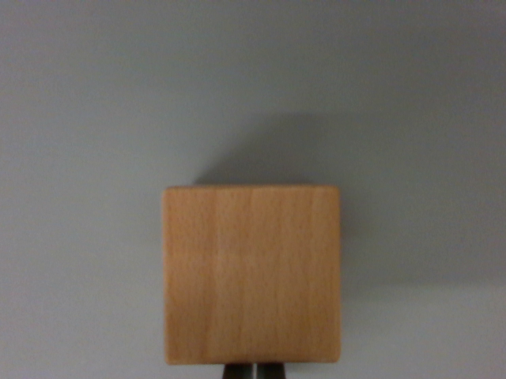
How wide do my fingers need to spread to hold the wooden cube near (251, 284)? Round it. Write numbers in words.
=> four centimetres
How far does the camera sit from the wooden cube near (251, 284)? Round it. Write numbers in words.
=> twelve centimetres
